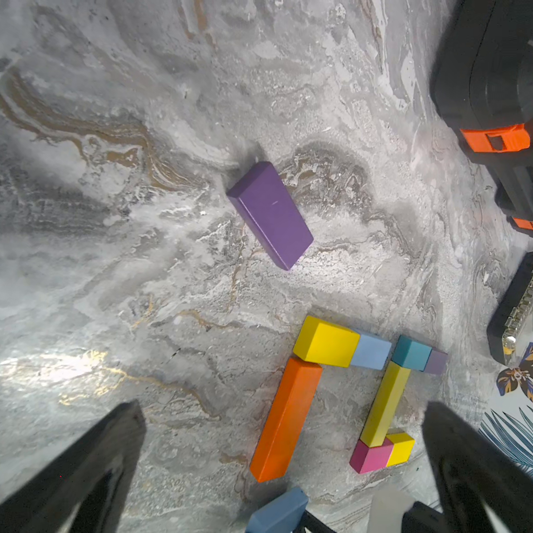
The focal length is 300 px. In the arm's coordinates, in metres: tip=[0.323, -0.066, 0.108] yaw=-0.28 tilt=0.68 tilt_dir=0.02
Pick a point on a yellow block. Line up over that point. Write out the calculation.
Yellow block: at (326, 345)
Where the gripper would land: (177, 308)
Gap right in the image ≈ 0.107 m
Gap up in the image ≈ -0.057 m
Image right, in the arm's axes = (cos(yaw), sin(yaw)) = (cos(-0.28), sin(-0.28)) = (0.961, -0.276)
Image up, in the arm's axes = (-sin(yaw), cos(yaw)) = (0.276, 0.961)
Move = gap right * image right + gap up * image up = 0.107 * (0.961, -0.276) + (-0.057) * (0.276, 0.961) = (0.087, -0.084) m
Target = tip + move = (0.323, -0.066) + (0.087, -0.084) = (0.410, -0.150) m
Distance to move = sqrt(0.087^2 + (-0.084)^2) = 0.121 m
Lined up before the move (within 0.02 m)? 0.121 >= 0.02, so no
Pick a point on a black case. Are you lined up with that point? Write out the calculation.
Black case: at (518, 58)
Where the gripper would land: (177, 308)
Gap right in the image ≈ 0.234 m
Gap up in the image ≈ 0.139 m
Image right, in the arm's axes = (cos(yaw), sin(yaw)) = (cos(-0.28), sin(-0.28)) = (0.961, -0.276)
Image up, in the arm's axes = (-sin(yaw), cos(yaw)) = (0.276, 0.961)
Move = gap right * image right + gap up * image up = 0.234 * (0.961, -0.276) + 0.139 * (0.276, 0.961) = (0.263, 0.069) m
Target = tip + move = (0.323, -0.066) + (0.263, 0.069) = (0.586, 0.003) m
Distance to move = sqrt(0.263^2 + 0.069^2) = 0.272 m
Lined up (within 0.02 m)? 0.272 >= 0.02, so no
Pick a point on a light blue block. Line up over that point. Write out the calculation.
Light blue block: at (278, 515)
Where the gripper would land: (177, 308)
Gap right in the image ≈ 0.059 m
Gap up in the image ≈ -0.188 m
Image right, in the arm's axes = (cos(yaw), sin(yaw)) = (cos(-0.28), sin(-0.28)) = (0.961, -0.276)
Image up, in the arm's axes = (-sin(yaw), cos(yaw)) = (0.276, 0.961)
Move = gap right * image right + gap up * image up = 0.059 * (0.961, -0.276) + (-0.188) * (0.276, 0.961) = (0.005, -0.197) m
Target = tip + move = (0.323, -0.066) + (0.005, -0.197) = (0.328, -0.263) m
Distance to move = sqrt(0.005^2 + (-0.197)^2) = 0.197 m
Lined up before the move (within 0.02 m)? 0.197 >= 0.02, so no
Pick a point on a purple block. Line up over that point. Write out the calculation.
Purple block: at (260, 198)
Where the gripper would land: (177, 308)
Gap right in the image ≈ 0.049 m
Gap up in the image ≈ 0.056 m
Image right, in the arm's axes = (cos(yaw), sin(yaw)) = (cos(-0.28), sin(-0.28)) = (0.961, -0.276)
Image up, in the arm's axes = (-sin(yaw), cos(yaw)) = (0.276, 0.961)
Move = gap right * image right + gap up * image up = 0.049 * (0.961, -0.276) + 0.056 * (0.276, 0.961) = (0.063, 0.040) m
Target = tip + move = (0.323, -0.066) + (0.063, 0.040) = (0.386, -0.026) m
Distance to move = sqrt(0.063^2 + 0.040^2) = 0.075 m
Lined up before the move (within 0.02 m)? 0.075 >= 0.02, so no
